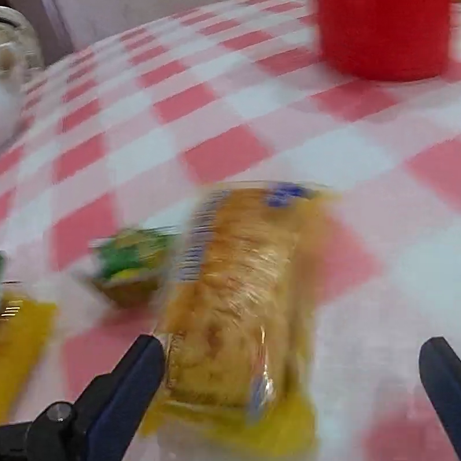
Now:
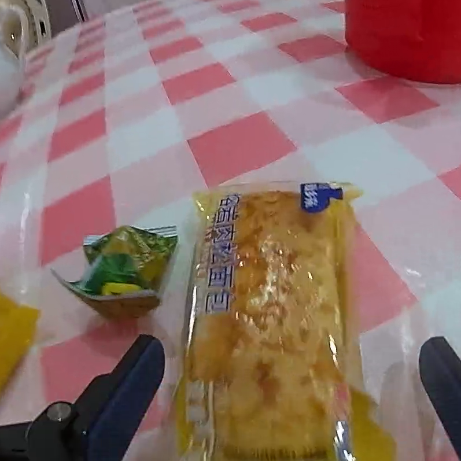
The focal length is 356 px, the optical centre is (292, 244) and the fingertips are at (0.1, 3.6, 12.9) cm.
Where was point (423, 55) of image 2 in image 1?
[384, 58]
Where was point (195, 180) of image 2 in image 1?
[188, 187]
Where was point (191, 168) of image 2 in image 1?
[184, 178]
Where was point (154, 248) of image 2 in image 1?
[155, 242]
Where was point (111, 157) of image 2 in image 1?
[111, 175]
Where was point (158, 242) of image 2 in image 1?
[158, 238]
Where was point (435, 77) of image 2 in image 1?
[399, 76]
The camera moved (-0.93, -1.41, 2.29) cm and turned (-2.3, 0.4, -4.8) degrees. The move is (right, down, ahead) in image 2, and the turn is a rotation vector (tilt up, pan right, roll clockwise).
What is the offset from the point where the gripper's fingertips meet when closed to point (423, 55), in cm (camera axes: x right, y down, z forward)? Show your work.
Same point in image 1: (384, 58)
Lens distortion: too large to triangulate
Depth ≈ 21.6 cm
Right of the camera ≈ 9.3 cm
Down from the camera ≈ -13.4 cm
Offset = (right, down, depth) - fingertips = (9.3, -13.4, 21.6) - (0.1, 3.6, 12.9) = (9.2, -17.0, 8.7) cm
Between the fingers? no
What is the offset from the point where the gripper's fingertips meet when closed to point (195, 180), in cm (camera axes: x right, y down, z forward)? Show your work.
Same point in image 1: (188, 187)
Lens distortion: small
Corrected for the turn = (188, 187) rotated by (2.3, -0.4, 4.8) degrees = (190, 163)
Shift in y = 163 - 180 = -17 px
Pixels from centre = 163 - 244 = -81 px
Depth = (focal length · move down - pixels from centre · move ahead) / shift = (356 · (-1.41) - (-81) · 2.29) / (-17) = (-501.96 - (-185.49)) / (-17) = -316.47 / (-17) = 18.6 cm
Right of the camera ≈ -5.2 cm
Down from the camera ≈ -3.5 cm
Offset = (right, down, depth) - fingertips = (-5.2, -3.5, 18.6) - (0.1, 3.6, 12.9) = (-5.3, -7.1, 5.7) cm
Between the fingers? no
